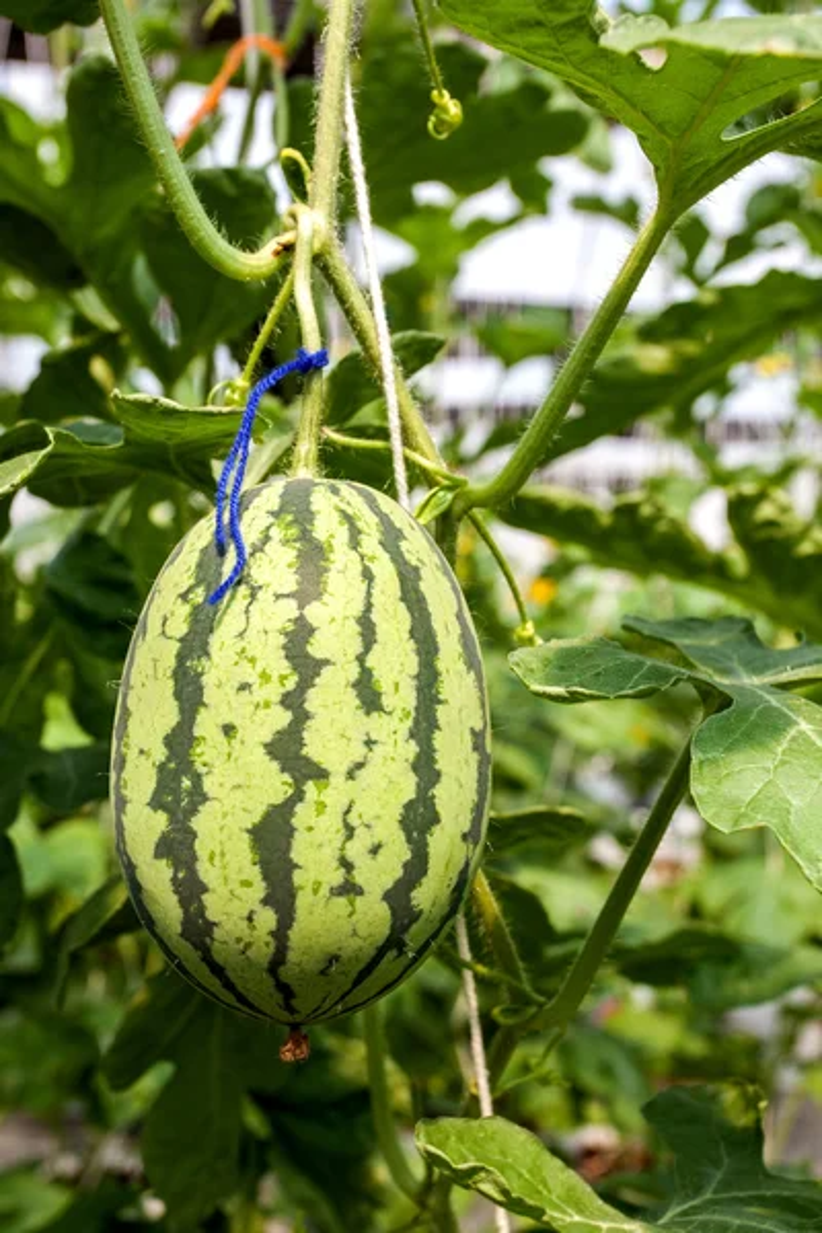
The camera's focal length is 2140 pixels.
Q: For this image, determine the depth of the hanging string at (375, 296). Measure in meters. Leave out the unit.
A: 0.830
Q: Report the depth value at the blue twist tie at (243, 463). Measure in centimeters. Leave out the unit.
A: 78.2
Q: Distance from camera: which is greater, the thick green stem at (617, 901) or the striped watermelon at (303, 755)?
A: thick green stem
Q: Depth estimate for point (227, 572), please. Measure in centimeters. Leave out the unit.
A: 76.0
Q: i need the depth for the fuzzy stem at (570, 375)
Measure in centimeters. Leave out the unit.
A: 85.5
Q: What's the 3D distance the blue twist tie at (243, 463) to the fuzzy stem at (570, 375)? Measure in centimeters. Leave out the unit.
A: 15.0
